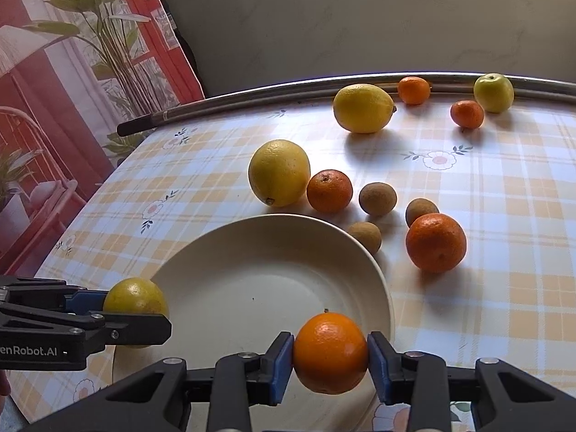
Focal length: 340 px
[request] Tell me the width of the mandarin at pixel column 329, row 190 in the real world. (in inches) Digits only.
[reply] 1.5
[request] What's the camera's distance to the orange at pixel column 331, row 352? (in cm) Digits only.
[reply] 12.2
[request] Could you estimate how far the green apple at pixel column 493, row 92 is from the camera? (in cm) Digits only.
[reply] 30.8
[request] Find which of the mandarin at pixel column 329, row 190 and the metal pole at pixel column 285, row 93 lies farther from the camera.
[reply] metal pole
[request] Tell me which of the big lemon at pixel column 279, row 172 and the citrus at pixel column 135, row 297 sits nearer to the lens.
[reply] citrus
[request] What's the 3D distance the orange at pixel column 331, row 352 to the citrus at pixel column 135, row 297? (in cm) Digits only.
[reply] 13.9
